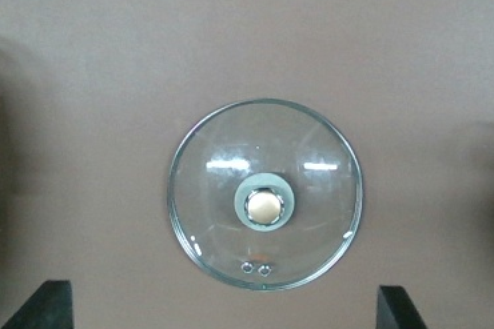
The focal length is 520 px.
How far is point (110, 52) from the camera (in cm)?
63.9
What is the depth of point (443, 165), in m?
0.638
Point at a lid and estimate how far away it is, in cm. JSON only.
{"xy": [267, 183], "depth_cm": 59.9}
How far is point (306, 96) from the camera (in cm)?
63.7
